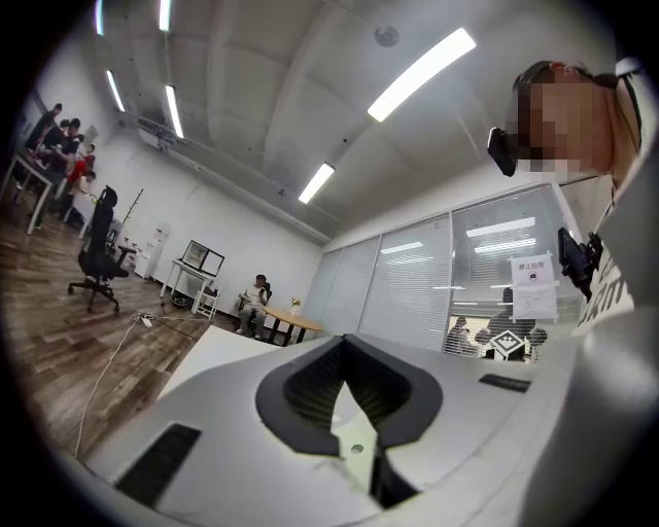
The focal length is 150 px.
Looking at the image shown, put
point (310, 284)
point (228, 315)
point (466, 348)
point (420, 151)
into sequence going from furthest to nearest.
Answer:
point (310, 284) > point (228, 315) > point (420, 151) > point (466, 348)

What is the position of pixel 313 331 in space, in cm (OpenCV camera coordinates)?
(-42.0, 132.4, 275.6)

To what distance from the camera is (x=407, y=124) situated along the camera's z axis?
1691 mm

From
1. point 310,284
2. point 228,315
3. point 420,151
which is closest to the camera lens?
point 420,151

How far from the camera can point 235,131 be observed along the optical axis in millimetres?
2419

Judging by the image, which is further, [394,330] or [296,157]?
[296,157]

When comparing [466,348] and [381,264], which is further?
[381,264]

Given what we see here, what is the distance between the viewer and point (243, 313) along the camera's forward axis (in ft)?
8.280

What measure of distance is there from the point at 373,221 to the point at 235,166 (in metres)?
3.718

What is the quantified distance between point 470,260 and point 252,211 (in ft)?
13.745

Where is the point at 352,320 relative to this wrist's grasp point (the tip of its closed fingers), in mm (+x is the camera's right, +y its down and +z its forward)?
(224, 769, 1966)

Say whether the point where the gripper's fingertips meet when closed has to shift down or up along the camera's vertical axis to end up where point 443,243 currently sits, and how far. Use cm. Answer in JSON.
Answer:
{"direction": "up", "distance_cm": 24.7}

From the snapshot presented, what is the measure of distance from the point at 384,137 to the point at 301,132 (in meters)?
1.512

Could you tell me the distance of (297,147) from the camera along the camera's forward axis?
2697mm

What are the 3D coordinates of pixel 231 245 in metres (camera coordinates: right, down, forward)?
(-2.380, -0.365, 3.142)

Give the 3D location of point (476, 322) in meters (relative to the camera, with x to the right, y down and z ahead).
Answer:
(1.092, 0.478, 0.923)

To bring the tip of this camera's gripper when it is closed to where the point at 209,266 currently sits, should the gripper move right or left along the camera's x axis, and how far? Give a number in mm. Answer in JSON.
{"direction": "left", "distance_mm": 2407}

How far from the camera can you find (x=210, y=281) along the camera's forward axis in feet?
8.874

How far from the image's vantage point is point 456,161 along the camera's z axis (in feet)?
5.634

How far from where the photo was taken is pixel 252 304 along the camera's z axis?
267.8cm

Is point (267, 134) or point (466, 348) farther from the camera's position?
point (267, 134)

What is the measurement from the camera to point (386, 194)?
9.573ft

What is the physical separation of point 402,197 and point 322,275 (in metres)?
2.313

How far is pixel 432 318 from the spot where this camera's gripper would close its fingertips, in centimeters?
149.2

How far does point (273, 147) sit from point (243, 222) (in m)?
1.838

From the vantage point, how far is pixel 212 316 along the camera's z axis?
2447 millimetres

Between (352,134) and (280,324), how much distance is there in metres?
4.072
